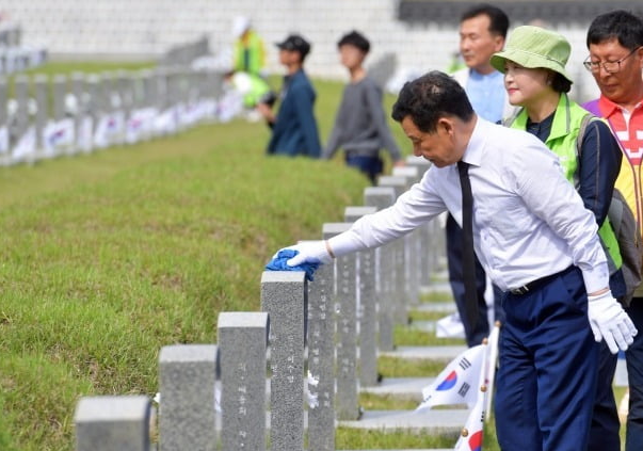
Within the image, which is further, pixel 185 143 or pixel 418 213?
pixel 185 143

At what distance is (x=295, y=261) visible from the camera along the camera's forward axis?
36.0 feet

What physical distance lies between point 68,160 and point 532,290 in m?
29.6

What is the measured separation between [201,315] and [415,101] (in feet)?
12.7

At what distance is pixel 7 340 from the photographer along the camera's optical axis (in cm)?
1111

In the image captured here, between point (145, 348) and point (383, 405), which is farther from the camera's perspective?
point (383, 405)

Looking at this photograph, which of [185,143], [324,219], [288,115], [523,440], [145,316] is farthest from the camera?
[185,143]

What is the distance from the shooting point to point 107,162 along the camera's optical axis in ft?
132

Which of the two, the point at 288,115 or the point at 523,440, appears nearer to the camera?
the point at 523,440

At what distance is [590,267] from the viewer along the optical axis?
9.98 m

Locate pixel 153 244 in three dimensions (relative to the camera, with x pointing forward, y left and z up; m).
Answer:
(16.01, 0.91, -0.10)

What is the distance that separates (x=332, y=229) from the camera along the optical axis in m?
13.2

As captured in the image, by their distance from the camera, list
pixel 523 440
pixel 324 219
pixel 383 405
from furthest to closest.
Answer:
1. pixel 324 219
2. pixel 383 405
3. pixel 523 440

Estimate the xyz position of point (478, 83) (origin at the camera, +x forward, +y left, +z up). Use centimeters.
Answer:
(1600, -84, 76)

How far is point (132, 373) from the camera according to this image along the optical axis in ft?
36.9

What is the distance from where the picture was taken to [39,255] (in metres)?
14.8

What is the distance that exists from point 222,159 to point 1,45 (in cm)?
4568

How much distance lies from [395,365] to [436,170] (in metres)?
6.66

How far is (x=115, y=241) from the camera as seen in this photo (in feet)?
53.0

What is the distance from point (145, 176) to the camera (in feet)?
76.7

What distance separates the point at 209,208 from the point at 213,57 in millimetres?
60074

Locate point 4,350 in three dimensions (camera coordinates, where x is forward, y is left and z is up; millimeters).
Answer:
(10920, 1161, -457)

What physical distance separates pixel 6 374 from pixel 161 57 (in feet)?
220
